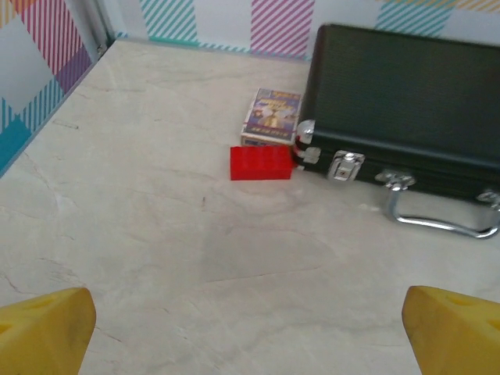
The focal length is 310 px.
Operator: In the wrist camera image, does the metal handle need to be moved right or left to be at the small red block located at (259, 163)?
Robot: left
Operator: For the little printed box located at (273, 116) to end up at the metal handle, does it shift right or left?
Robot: right
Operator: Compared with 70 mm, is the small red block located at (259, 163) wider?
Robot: no
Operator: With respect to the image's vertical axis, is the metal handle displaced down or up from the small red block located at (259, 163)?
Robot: down
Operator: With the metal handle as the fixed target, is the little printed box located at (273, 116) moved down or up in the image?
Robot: down
